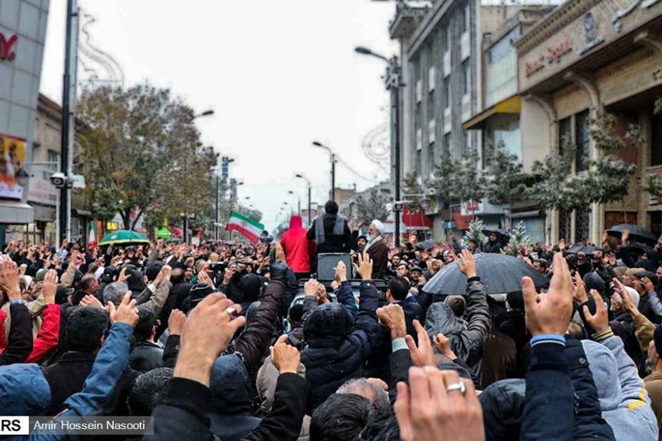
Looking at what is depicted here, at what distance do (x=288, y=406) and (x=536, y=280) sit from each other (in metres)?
3.93

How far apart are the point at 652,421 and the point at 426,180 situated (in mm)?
45573

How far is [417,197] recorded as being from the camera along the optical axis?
156ft

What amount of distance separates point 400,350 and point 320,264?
404 centimetres

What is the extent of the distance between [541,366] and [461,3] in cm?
4687

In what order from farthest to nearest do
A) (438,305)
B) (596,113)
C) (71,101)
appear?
(596,113)
(71,101)
(438,305)

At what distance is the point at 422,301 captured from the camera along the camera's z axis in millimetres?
7570

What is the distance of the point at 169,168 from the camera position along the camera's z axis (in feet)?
116

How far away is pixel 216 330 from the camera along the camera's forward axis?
7.01 feet

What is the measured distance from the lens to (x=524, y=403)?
222 cm

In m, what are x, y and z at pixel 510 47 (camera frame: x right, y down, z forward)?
(9.54, -9.20, 35.69)

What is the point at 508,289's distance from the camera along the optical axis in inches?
227

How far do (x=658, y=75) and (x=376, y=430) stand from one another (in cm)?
2010

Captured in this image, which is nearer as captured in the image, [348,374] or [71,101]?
[348,374]

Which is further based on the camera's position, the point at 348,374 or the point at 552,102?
the point at 552,102

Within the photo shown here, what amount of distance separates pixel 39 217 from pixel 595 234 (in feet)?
82.8

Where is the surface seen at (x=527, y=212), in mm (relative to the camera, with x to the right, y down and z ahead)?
(9824, -404, 33624)

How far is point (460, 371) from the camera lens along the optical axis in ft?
9.08

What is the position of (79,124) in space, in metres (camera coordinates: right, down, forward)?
(-12.70, -4.84, 33.96)

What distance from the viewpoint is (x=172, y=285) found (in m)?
7.72

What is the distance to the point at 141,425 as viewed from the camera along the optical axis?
2869 millimetres

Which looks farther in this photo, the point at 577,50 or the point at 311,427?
the point at 577,50

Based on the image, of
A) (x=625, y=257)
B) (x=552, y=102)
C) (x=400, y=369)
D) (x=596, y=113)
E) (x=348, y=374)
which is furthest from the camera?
(x=552, y=102)
